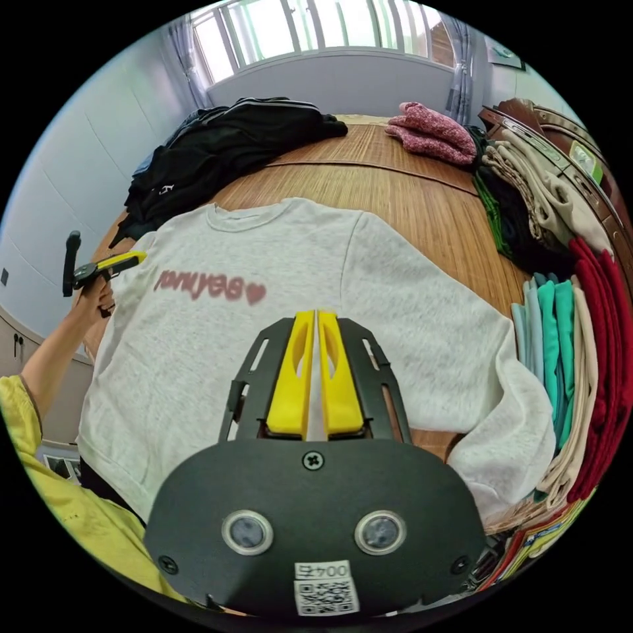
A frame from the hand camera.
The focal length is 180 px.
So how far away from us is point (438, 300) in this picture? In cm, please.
25.0 centimetres.
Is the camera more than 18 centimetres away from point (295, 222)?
Yes
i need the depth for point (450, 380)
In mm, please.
About 206 millimetres.
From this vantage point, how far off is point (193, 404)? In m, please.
Maybe 0.228 metres.
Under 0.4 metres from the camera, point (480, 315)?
Yes
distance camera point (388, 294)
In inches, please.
10.5 inches from the camera.
